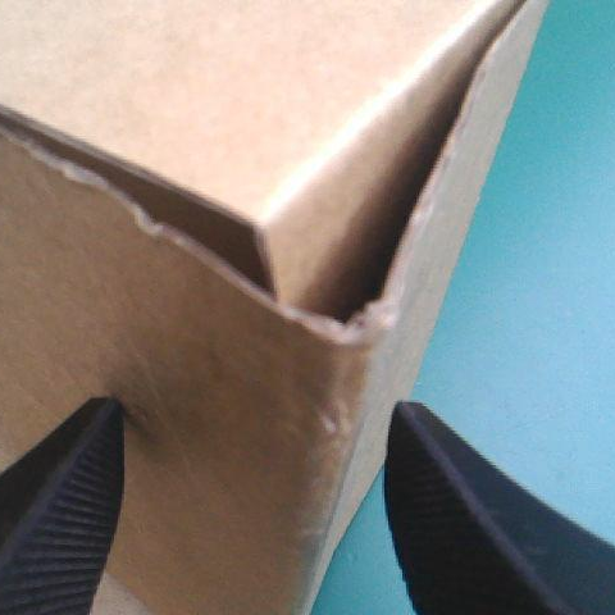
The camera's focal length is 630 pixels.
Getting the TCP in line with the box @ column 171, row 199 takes 1.1 centimeters to the left and 5.5 centimeters up.
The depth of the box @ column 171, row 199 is 7.9 centimeters.
